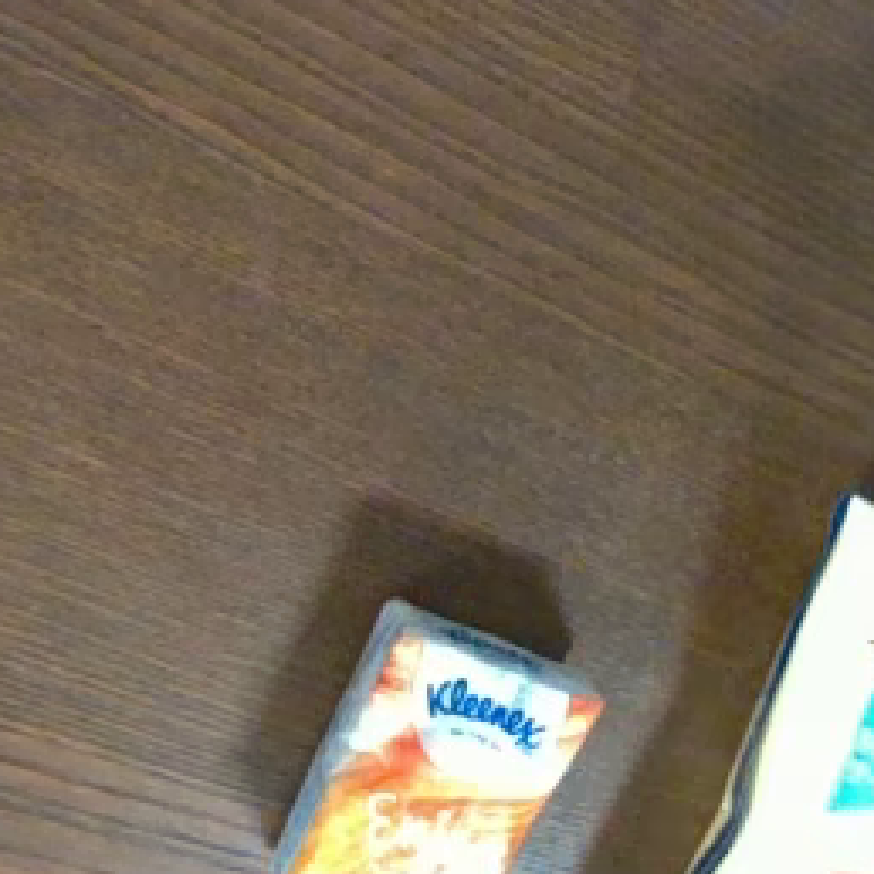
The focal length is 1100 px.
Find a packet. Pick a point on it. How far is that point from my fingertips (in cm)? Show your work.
Where the fingertips would meet: pixel (364, 827), depth ≈ 9.5 cm
Packet: pixel (462, 719), depth ≈ 23.9 cm
Ahead = object depth - fingertip depth = 23.9 - 9.5 = 14.4 cm
Right of the fingertips ≈ 2.0 cm
Down from the fingertips ≈ 2.7 cm
Straight-line distance = sqrt(ahead^2 + right^2 + down^2) = sqrt(14.4^2 + 2.0^2 + 2.7^2) = 14.8 cm
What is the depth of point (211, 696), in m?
0.262
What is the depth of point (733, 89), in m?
0.260
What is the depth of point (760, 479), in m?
0.275
